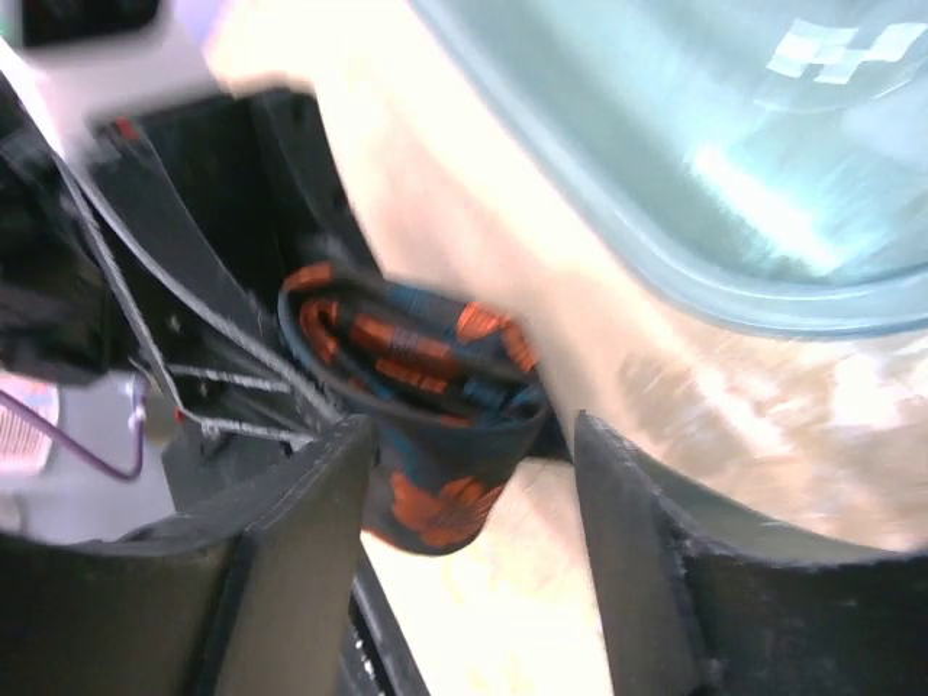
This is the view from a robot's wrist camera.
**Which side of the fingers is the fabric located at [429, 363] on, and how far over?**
1.3 centimetres to the left

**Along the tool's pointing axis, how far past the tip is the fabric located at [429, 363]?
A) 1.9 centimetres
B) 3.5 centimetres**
B) 3.5 centimetres

